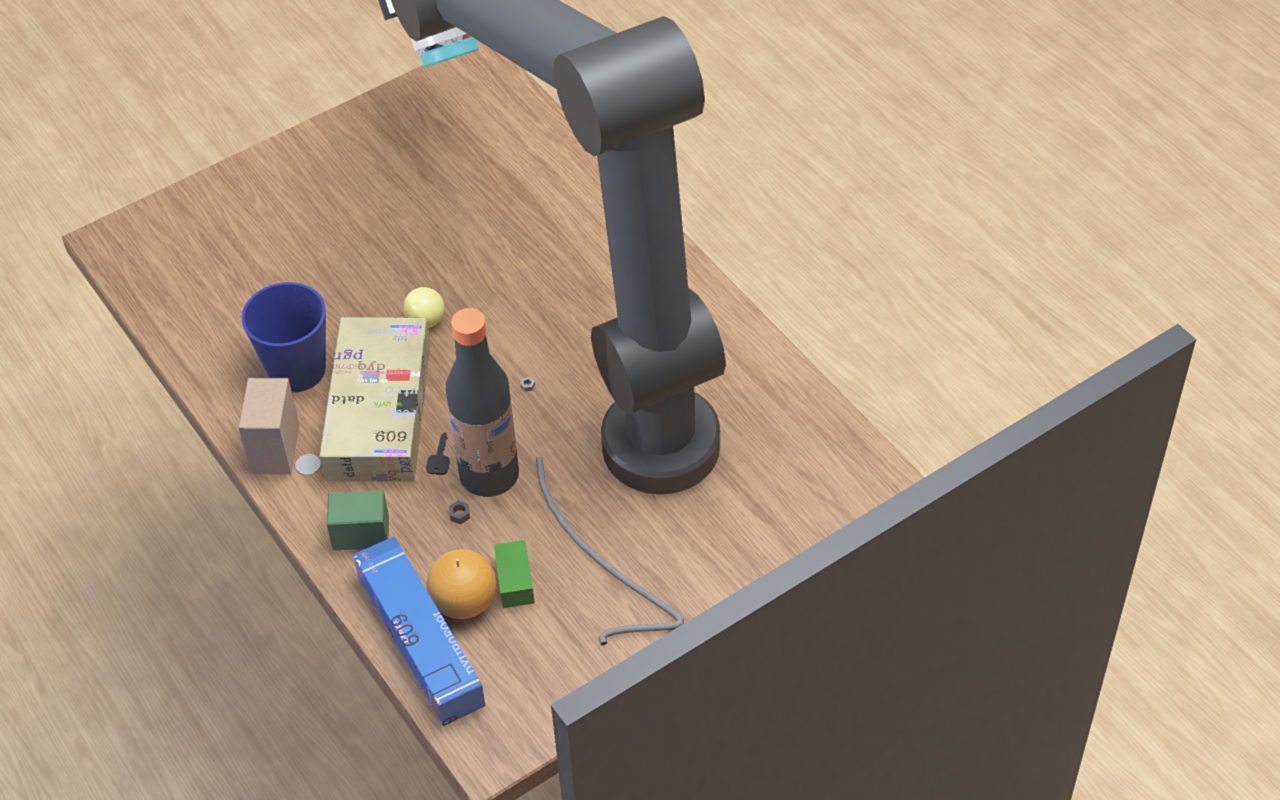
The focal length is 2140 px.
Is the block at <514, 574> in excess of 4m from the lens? No.
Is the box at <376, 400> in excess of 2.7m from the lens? No.
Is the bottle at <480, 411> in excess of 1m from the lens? Yes.
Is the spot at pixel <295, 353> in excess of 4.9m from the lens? No.
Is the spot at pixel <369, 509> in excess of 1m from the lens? Yes.
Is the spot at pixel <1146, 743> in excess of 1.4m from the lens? Yes.
